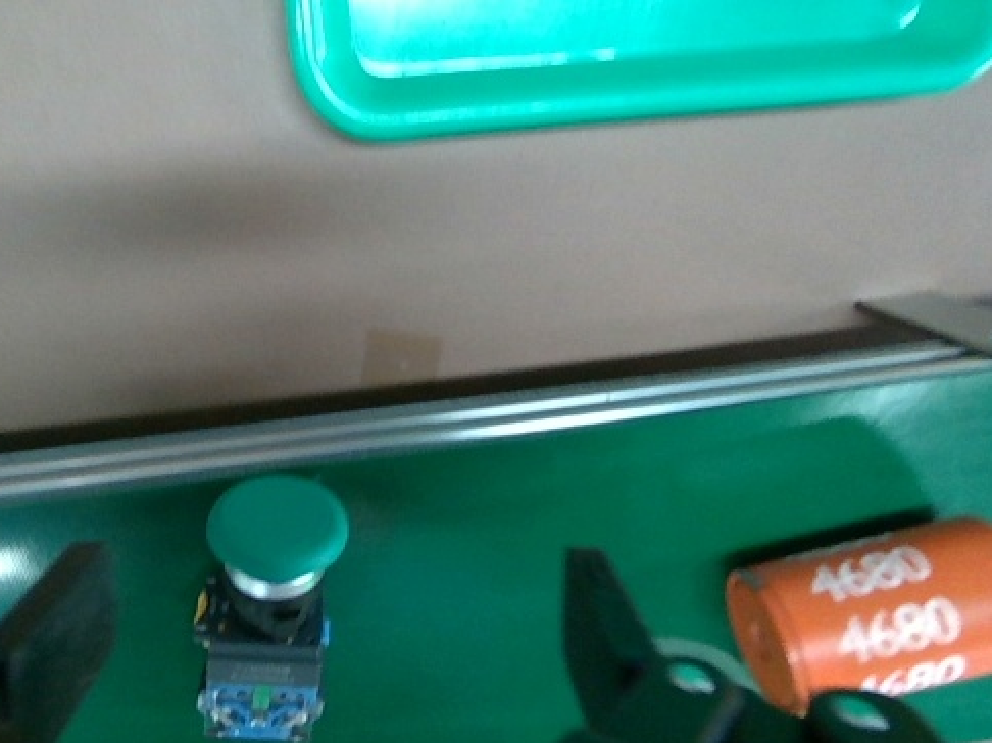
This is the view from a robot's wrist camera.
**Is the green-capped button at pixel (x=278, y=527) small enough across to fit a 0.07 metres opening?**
yes

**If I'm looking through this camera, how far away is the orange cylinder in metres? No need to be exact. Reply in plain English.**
Roughly 0.25 metres.

